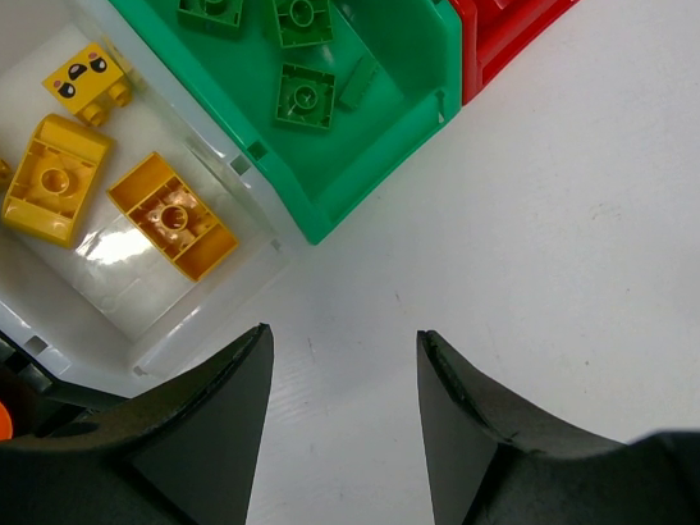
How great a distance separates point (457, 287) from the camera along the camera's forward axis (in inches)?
13.32

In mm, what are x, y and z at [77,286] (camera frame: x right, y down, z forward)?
(-149, 13, 275)

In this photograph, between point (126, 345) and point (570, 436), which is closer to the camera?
point (570, 436)

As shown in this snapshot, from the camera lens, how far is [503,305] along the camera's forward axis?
34.9 cm

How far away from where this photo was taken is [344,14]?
0.297m

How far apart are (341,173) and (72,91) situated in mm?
133

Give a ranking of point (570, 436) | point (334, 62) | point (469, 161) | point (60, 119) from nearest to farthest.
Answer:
1. point (570, 436)
2. point (60, 119)
3. point (334, 62)
4. point (469, 161)

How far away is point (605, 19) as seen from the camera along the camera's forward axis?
0.353 metres

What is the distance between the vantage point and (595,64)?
0.353m

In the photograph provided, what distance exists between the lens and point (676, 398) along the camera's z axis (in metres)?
0.398

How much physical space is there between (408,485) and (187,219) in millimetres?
232

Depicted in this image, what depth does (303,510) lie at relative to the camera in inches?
12.68

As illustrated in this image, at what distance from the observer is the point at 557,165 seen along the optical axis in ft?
1.153

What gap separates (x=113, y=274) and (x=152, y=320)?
0.033m

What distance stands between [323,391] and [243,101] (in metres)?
0.181

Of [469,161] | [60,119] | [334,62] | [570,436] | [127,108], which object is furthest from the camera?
[469,161]

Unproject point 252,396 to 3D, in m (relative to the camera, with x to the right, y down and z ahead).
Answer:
(-0.024, 0.033, 0.123)

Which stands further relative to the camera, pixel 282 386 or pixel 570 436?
pixel 282 386

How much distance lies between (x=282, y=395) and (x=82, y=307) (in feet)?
0.409

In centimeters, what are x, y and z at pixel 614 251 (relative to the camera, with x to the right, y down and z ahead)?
(19.9, -0.8, 37.0)

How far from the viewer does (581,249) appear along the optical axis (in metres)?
0.362

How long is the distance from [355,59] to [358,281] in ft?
0.441
